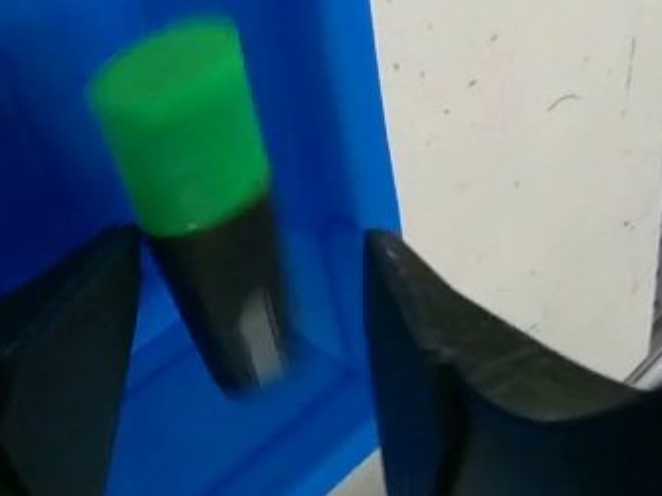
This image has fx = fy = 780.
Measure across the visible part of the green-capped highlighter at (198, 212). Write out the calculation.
True size ≈ 2.5 cm
Edges: (148, 234), (271, 183)
Size in the image = √((271 - 148)² + (234 - 183)²) = 133 px
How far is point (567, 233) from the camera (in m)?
0.434
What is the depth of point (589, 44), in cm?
39.2
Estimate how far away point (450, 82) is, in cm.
32.7
